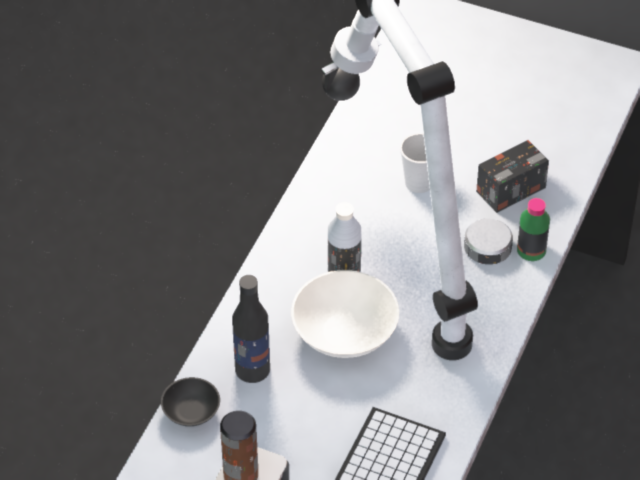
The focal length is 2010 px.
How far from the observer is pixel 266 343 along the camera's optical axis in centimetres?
330.4

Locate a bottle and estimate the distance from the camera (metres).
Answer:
[533,231], 3.474 metres

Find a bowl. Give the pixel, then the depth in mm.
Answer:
(345, 313), 3454 mm

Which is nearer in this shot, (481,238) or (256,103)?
(481,238)

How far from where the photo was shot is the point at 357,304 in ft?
11.345

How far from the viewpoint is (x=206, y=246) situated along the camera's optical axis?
14.376 feet

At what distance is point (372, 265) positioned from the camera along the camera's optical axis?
11.578ft

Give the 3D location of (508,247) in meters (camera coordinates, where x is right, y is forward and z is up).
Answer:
(0.330, 3.514, -0.013)

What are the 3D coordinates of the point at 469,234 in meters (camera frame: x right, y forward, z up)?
(0.263, 3.529, 0.010)

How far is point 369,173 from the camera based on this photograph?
3.672 meters

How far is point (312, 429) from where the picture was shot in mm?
3300

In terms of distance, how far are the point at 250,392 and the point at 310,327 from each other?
0.163 meters

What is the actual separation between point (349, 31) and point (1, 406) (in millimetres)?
1239

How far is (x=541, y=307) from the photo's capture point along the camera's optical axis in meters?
3.482

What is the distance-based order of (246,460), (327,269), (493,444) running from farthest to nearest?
(493,444) > (327,269) > (246,460)

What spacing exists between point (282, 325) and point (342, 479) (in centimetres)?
34.3

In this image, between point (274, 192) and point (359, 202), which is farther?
point (274, 192)

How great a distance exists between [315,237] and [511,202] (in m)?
0.361

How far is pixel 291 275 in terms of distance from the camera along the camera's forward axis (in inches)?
138.38
